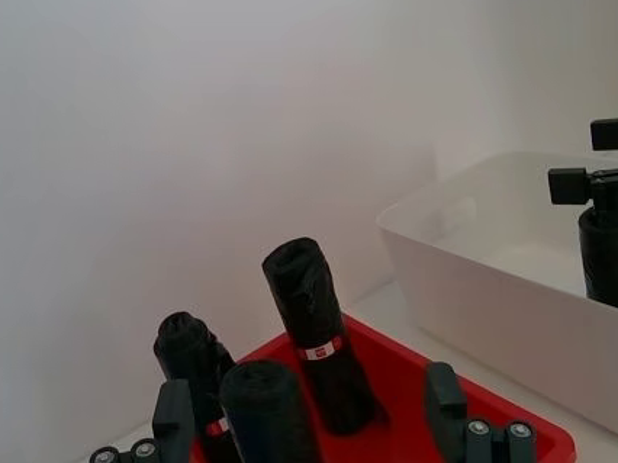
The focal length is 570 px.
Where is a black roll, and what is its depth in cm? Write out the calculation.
Pixel: (263, 402)
Edge pixels: (240, 449), (311, 426)
Span in pixels = √((311 - 240)² + (449 - 426)²) = 75 px
True span ≈ 3.8 cm
Distance from the camera = focal length × true span / span in pixels = 570 × 3.8 / 75 = 28.9 cm
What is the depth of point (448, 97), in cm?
66.0
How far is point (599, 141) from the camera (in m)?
0.355
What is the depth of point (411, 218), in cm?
56.9
